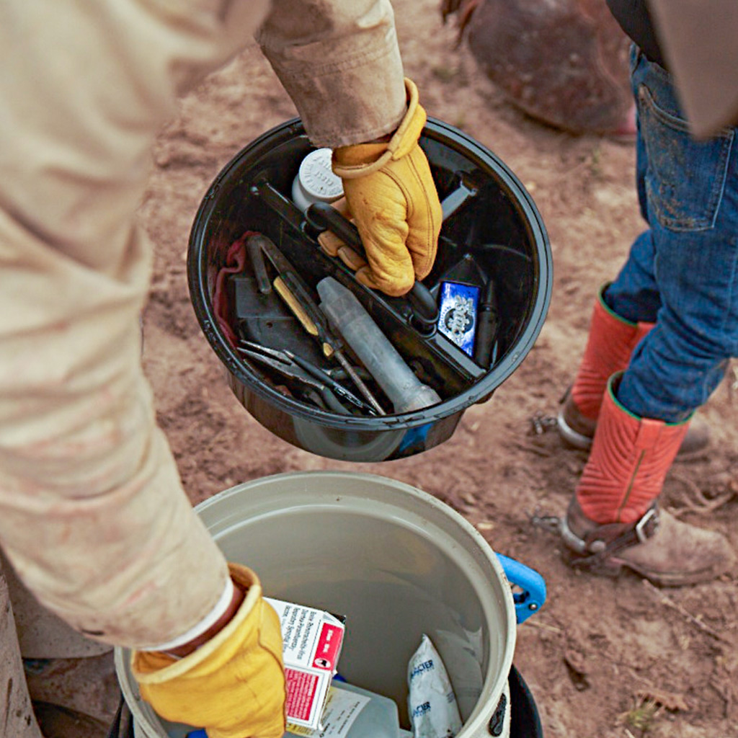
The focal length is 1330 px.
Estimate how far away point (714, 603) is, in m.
1.402
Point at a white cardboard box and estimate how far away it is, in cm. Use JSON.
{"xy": [308, 659], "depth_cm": 104.1}
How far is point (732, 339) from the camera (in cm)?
121.8
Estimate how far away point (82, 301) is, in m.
0.746
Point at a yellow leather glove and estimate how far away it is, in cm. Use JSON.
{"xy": [391, 205], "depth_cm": 109.6}
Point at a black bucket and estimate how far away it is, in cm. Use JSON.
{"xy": [465, 243], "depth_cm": 119.5}
